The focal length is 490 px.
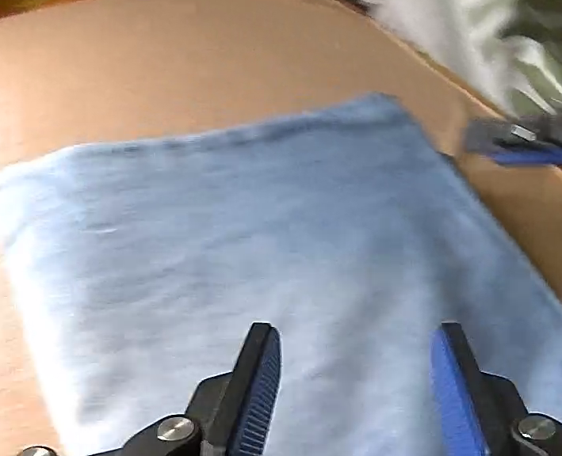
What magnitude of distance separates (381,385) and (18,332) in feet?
0.555

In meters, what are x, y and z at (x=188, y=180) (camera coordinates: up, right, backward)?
(0.023, -0.047, -0.240)

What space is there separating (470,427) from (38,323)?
171 millimetres

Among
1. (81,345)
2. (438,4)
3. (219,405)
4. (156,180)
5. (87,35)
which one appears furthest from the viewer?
(438,4)

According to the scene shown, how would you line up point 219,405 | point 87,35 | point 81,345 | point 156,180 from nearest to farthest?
point 219,405 → point 81,345 → point 156,180 → point 87,35

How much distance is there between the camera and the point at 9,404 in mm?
179

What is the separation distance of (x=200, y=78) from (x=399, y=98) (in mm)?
176

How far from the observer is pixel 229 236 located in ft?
0.746

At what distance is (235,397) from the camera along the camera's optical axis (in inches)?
3.57

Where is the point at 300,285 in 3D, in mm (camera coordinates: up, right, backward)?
(-26, 9, -221)

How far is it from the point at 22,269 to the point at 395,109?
0.756 feet

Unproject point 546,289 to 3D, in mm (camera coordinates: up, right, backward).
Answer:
(-35, 144, -236)

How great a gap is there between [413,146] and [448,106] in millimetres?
174

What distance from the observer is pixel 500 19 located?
17.36 inches

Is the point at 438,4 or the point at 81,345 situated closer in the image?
the point at 81,345

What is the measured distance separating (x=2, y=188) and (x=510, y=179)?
14.18 inches

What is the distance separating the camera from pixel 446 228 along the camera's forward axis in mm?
252

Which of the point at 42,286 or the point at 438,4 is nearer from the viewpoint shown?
the point at 42,286

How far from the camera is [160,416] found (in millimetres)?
173

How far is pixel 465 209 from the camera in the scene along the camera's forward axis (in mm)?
262

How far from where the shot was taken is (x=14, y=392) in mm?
184

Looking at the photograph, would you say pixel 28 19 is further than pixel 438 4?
No

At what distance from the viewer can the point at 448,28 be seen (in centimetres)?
49.9
